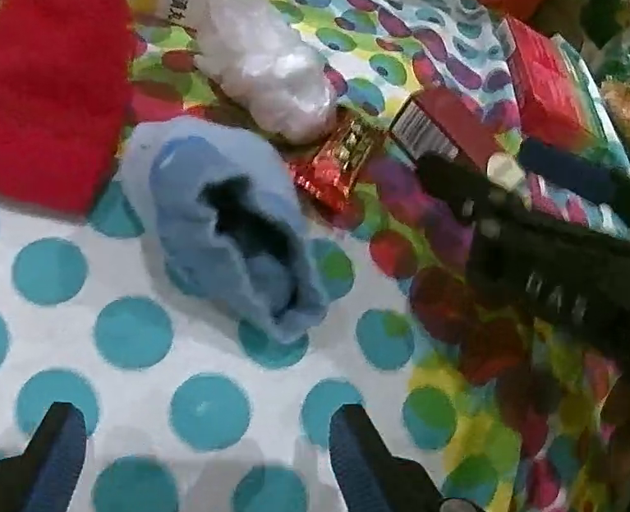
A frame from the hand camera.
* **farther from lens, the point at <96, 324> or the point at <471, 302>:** The point at <471, 302>.
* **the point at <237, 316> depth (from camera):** 0.162 m.
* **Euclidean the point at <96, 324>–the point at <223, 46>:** 0.122 m.
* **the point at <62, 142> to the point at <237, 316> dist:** 0.082 m.
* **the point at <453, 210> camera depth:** 0.191 m.
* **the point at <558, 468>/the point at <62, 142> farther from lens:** The point at <558, 468>.
